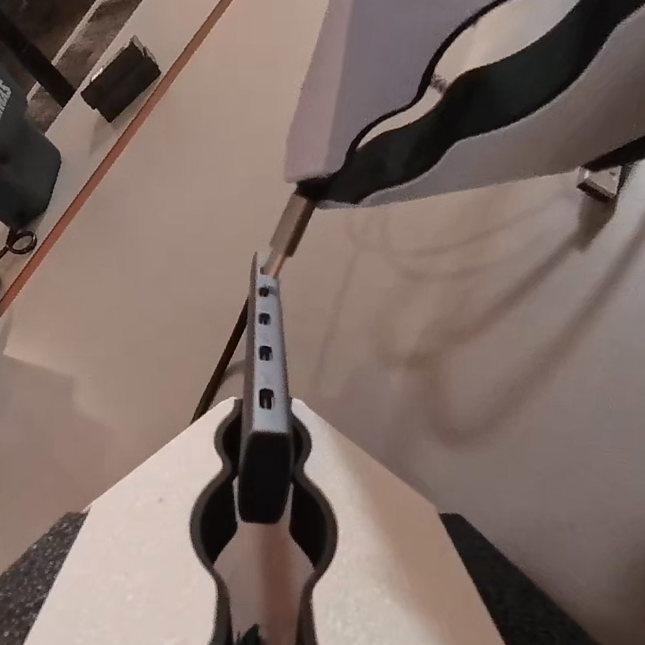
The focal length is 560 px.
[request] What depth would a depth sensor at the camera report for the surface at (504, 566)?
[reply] I'd estimate 8.2 centimeters.
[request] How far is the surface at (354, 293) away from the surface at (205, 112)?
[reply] Looks like 22.4 centimeters.
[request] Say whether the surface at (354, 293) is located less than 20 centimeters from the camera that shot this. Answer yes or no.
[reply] No.
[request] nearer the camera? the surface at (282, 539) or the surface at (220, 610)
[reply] The surface at (220, 610) is closer to the camera.
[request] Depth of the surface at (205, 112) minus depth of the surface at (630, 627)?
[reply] My estimate is 27.7 centimeters.
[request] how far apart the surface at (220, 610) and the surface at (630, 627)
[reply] About 10.9 centimeters, straight-line.
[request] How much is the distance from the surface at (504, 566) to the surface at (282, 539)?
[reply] Just about 11.6 centimeters.
